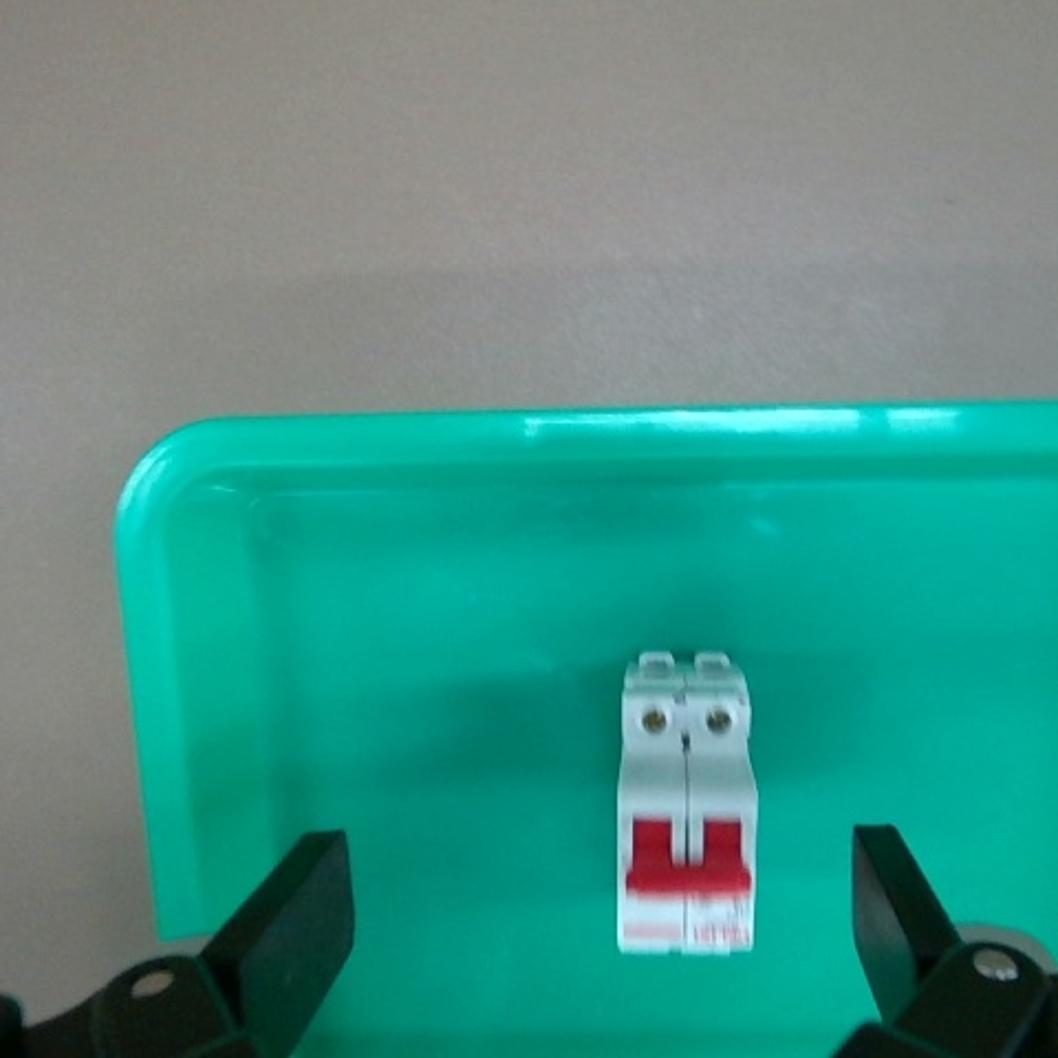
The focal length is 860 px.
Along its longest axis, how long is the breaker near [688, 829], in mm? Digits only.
79

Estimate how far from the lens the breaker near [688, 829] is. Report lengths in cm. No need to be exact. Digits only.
22

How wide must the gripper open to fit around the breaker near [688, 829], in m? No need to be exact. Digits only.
0.04

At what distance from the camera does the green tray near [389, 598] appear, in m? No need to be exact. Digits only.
0.27

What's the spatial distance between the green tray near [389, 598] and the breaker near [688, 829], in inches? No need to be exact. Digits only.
5

